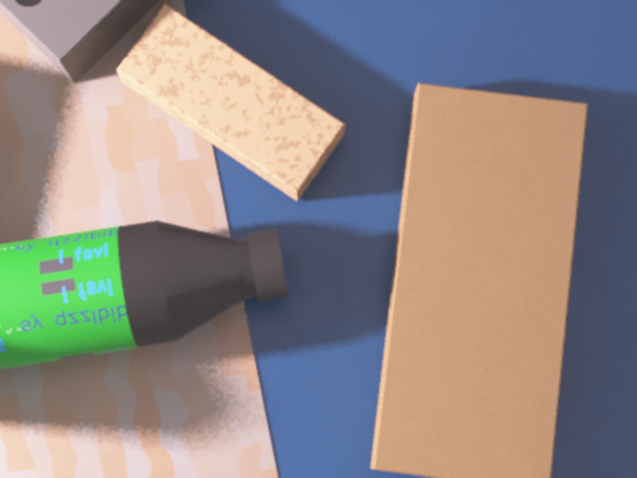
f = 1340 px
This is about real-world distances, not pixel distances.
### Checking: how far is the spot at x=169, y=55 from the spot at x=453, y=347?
approx. 18.2 cm

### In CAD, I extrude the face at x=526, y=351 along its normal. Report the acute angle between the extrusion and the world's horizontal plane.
approx. 90°

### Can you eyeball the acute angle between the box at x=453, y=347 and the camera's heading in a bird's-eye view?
approx. 3°

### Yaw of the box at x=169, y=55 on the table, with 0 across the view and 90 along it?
approx. 35°

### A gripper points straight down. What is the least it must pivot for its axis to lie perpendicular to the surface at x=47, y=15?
approx. 0°

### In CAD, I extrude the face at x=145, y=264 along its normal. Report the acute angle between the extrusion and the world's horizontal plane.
approx. 80°

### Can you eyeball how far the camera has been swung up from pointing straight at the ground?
approx. 8°

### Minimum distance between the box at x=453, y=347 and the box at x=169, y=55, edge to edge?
approx. 3.0 cm

